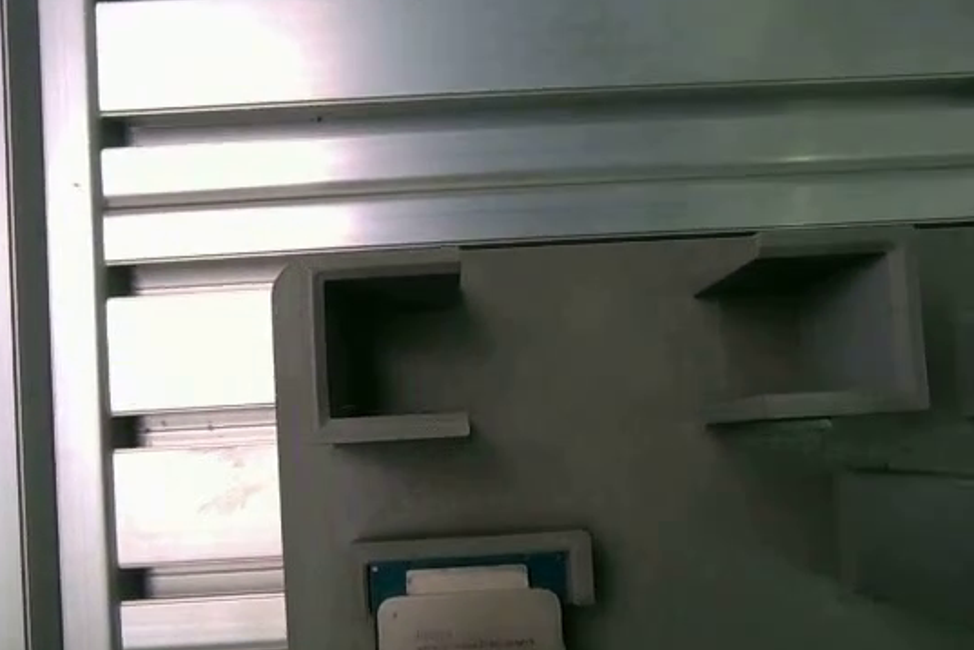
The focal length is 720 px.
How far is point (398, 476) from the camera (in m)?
0.18
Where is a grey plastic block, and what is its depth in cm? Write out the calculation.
Pixel: (820, 318)
Opposite edges: (720, 330), (919, 317)
Apparent size = √((919 − 720)² + (330 − 317)²) = 199 px
True size ≈ 4.7 cm
Depth = focal length × true size ÷ apparent size = 720 × 4.7 ÷ 199 = 17.0 cm
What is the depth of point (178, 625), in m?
0.19
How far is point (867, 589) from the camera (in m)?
0.18
